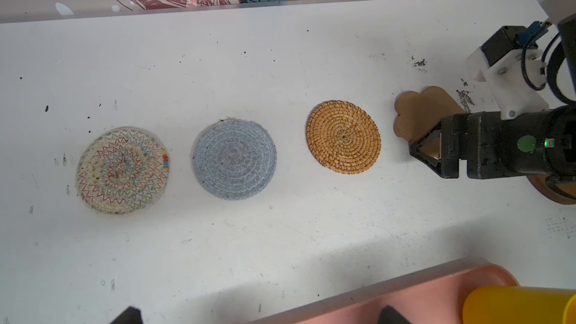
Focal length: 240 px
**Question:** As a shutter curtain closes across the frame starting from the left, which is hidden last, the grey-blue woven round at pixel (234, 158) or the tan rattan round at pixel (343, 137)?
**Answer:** The tan rattan round.

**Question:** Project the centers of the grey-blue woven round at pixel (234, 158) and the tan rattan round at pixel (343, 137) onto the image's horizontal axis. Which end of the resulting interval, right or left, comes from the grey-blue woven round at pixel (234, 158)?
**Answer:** Left.

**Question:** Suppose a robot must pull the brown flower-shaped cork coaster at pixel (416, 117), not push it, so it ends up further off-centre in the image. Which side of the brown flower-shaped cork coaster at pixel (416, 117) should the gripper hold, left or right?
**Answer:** Right.

